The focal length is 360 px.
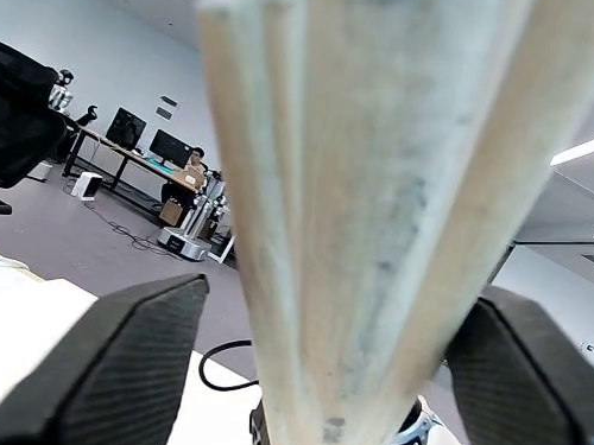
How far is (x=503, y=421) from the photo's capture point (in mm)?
56

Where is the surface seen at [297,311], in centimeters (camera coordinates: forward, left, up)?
(6.7, 0.0, -1.7)

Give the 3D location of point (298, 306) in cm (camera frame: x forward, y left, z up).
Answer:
(6.6, 0.0, -1.6)

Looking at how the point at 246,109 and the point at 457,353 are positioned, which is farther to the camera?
the point at 457,353

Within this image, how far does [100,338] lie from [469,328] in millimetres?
69

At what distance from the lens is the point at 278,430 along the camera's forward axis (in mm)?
99

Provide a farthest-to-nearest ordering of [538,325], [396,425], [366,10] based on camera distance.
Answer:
[396,425] → [538,325] → [366,10]

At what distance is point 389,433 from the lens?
9.3 cm

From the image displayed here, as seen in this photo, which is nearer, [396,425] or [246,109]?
[246,109]

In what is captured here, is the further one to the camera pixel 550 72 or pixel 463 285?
pixel 463 285

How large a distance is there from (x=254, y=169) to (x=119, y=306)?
42 mm

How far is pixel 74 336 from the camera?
0.206 ft

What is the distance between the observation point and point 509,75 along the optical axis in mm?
41

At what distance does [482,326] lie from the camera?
65 millimetres

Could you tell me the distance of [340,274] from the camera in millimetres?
58

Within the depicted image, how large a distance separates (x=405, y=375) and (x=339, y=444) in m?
0.033

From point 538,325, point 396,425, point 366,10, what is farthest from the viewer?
point 396,425

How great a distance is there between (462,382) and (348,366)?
0.023 metres

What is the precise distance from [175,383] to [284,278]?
3.9 cm

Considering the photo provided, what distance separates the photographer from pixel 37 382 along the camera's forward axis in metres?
0.054

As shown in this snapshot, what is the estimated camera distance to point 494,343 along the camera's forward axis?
0.197 ft

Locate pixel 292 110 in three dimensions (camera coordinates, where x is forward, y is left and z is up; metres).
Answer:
(0.045, 0.000, 0.013)
